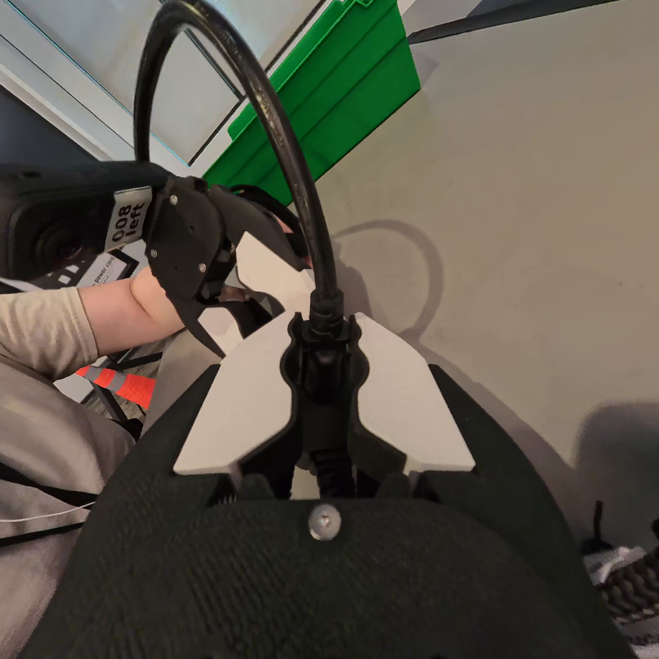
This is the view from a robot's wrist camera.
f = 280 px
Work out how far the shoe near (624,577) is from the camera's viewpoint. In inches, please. 3.2 in
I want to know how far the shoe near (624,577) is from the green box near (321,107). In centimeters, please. 41.6 cm
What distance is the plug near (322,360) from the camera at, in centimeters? 12.2 cm
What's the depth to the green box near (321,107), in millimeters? 318 mm
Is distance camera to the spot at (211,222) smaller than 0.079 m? No
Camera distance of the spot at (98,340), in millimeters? 380 mm
